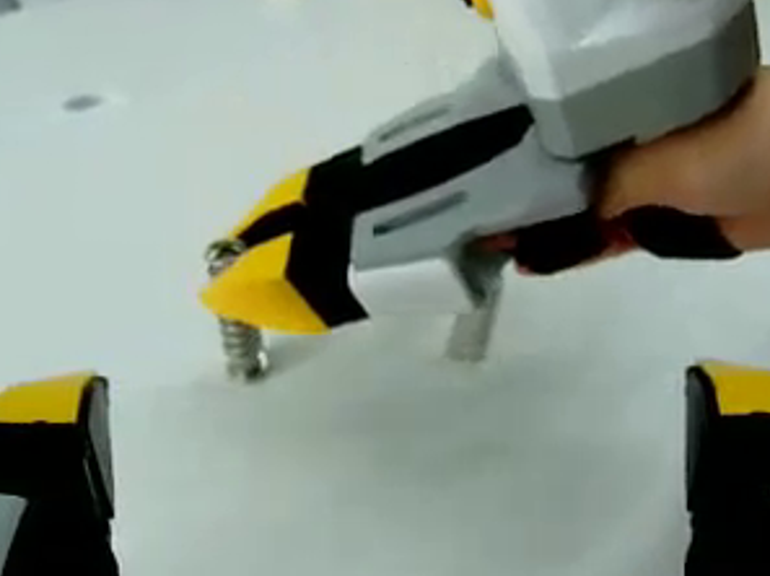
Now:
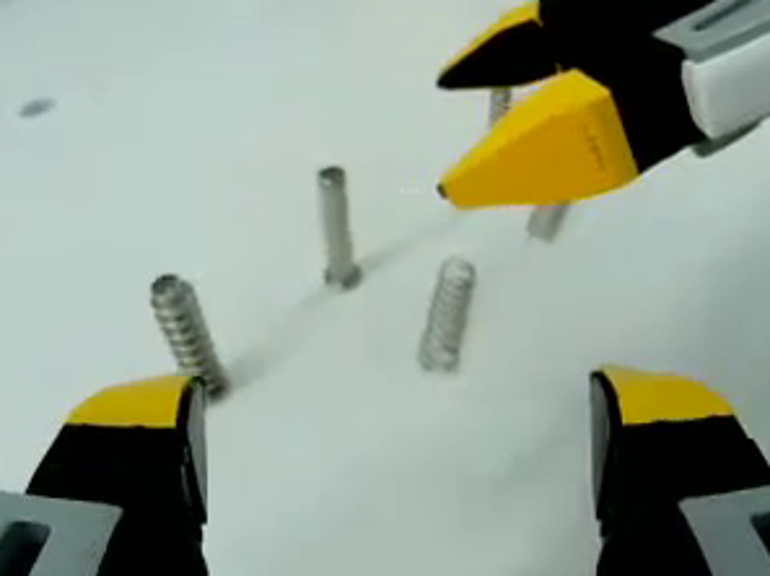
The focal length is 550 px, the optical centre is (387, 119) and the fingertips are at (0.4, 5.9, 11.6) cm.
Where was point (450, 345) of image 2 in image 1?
[476, 338]
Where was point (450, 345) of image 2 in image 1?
[476, 338]
